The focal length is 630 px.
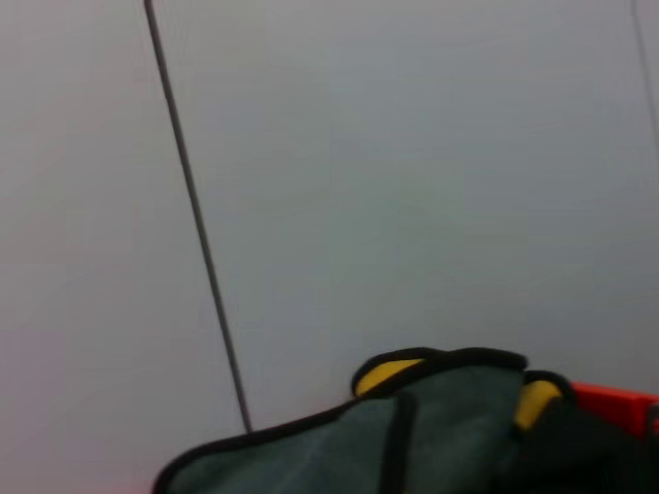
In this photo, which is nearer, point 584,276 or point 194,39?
point 194,39

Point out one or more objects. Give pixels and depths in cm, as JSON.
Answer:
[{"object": "towel", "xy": [444, 432], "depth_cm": 30.2}]

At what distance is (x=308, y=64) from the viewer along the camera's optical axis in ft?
1.235

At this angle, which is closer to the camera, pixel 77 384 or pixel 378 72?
pixel 77 384

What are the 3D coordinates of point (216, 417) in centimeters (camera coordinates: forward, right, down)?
(34.8, -5.8, 9.3)

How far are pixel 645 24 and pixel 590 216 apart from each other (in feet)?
0.587

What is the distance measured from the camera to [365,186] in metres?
0.386

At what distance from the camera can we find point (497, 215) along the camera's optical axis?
42.8cm

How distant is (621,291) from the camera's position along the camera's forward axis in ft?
1.549

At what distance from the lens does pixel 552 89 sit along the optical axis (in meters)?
0.460

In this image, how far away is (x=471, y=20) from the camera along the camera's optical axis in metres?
0.433

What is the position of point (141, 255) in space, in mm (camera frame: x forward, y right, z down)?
(336, -97, 3)

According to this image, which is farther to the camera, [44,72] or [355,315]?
[355,315]

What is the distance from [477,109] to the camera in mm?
428

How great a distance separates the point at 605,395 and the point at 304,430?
16.6 centimetres

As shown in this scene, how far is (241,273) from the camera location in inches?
13.84

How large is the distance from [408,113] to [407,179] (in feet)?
0.141

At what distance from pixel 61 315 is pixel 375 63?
0.237 meters
